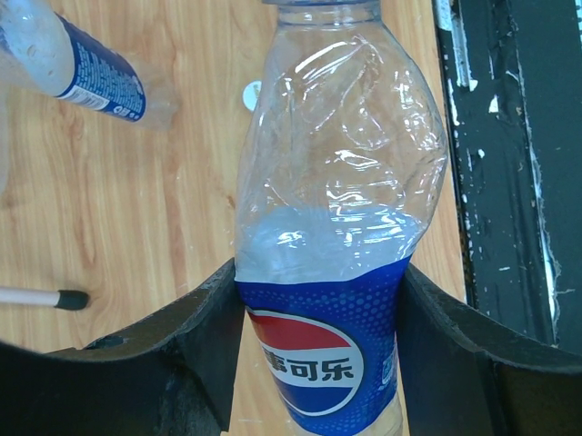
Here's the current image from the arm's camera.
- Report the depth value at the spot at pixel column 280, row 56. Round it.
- Approximately 0.11 m.
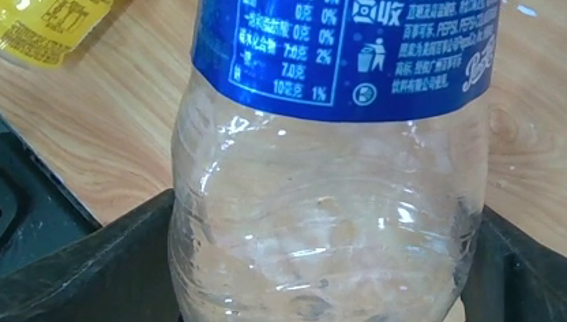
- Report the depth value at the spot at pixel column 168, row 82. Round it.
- Approximately 0.31 m.
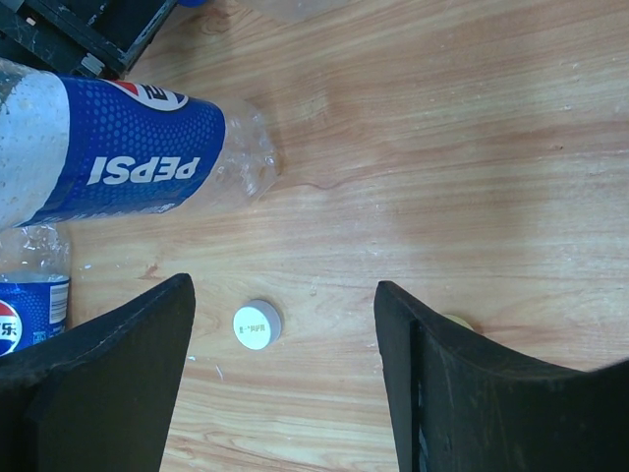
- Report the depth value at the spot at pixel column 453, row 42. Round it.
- Approximately 0.20 m.
